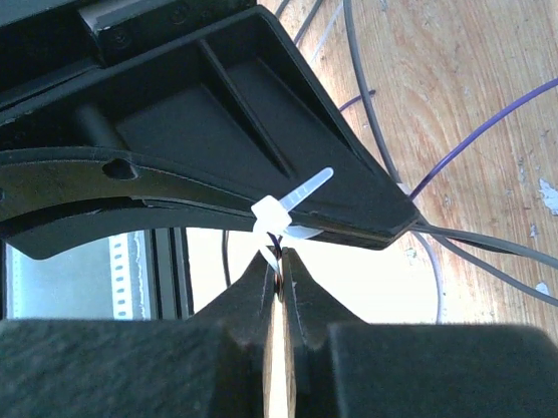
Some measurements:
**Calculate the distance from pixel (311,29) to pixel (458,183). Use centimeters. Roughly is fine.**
13

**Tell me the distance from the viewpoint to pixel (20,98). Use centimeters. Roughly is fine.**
10

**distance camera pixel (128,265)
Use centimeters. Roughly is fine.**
37

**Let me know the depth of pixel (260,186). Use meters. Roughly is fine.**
0.11

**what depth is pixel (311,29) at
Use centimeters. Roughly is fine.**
24

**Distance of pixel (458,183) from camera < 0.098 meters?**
No.

